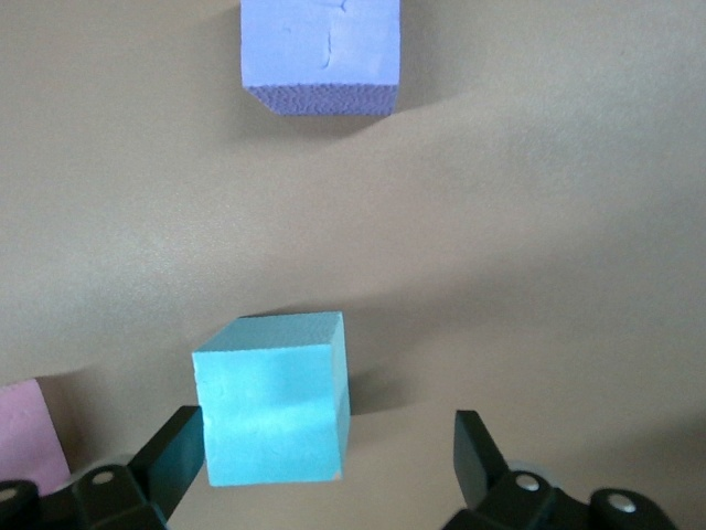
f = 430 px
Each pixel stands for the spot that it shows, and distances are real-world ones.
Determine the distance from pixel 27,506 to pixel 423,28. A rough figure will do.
About 23 cm.
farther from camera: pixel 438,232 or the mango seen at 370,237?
I can't tell, because I don't see any mango.
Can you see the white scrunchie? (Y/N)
N.
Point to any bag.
I can't tell, because I don't see any bag.
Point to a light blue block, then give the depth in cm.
271,400, 18 cm
